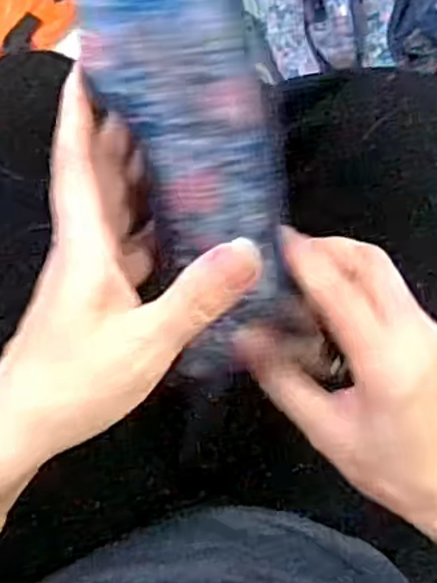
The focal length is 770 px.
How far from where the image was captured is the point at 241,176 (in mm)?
300

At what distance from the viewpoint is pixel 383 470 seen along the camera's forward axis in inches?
14.04

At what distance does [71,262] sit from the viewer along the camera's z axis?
0.947ft

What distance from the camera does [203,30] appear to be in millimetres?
261

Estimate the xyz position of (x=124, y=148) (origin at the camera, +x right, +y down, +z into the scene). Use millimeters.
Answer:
(-40, -61, 323)

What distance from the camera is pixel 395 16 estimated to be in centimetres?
84.1

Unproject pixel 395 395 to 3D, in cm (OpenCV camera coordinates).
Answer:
(7.4, 4.3, 33.9)

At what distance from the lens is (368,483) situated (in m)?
0.364

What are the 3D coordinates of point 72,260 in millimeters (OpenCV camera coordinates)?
(-55, -12, 288)

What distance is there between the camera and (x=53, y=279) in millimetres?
294

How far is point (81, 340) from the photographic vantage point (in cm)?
28.6

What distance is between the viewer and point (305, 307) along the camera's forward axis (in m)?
0.340
